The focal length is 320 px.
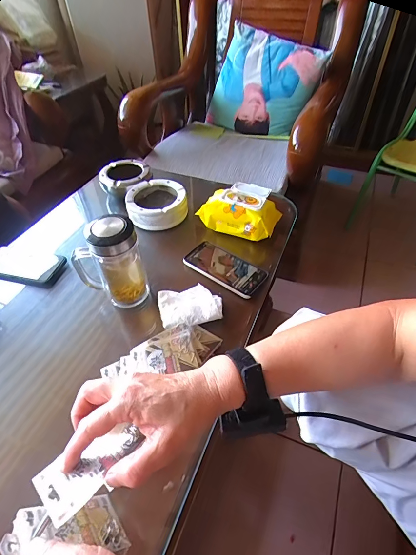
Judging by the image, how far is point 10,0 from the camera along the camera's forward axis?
4.941 feet

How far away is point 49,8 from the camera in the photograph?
1.756m

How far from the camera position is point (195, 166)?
1151 millimetres

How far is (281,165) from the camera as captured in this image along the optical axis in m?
1.046

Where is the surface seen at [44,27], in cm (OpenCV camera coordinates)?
(-81.5, -124.9, 159.0)

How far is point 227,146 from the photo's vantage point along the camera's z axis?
3.781 ft

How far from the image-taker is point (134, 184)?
0.782 m

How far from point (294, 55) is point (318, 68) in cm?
11.6

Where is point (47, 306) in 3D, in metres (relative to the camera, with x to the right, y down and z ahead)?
(-0.299, 0.055, 0.591)

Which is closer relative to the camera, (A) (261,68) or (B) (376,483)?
(B) (376,483)

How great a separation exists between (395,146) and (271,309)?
0.770 m

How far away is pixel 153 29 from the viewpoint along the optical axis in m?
1.841

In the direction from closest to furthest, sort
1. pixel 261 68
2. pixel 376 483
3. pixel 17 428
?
pixel 376 483 < pixel 17 428 < pixel 261 68

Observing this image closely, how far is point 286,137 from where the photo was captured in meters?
1.206

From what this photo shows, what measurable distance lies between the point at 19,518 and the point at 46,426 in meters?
0.170

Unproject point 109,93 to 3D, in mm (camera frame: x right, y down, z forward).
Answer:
(-536, -1003, 1740)

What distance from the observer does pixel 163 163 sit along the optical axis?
1183mm

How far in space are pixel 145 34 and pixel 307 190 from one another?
4.822 ft

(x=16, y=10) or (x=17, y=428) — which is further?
(x=16, y=10)

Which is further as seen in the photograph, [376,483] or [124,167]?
[124,167]

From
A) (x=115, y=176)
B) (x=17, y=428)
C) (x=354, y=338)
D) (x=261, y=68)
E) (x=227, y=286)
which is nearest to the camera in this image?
(x=354, y=338)

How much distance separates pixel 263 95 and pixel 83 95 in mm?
1008

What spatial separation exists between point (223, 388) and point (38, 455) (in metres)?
0.297
